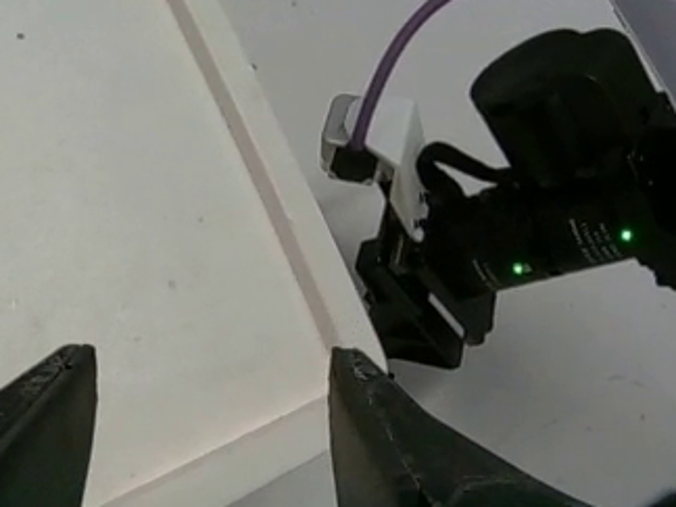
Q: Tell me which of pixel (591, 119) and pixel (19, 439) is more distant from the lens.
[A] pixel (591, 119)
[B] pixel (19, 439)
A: A
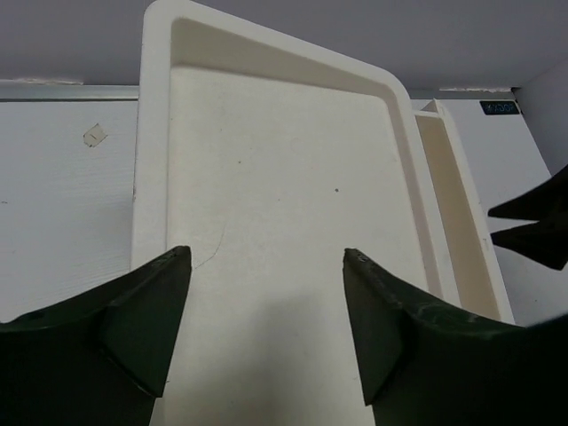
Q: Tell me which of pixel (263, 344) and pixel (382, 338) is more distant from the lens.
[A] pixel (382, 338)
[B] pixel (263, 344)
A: B
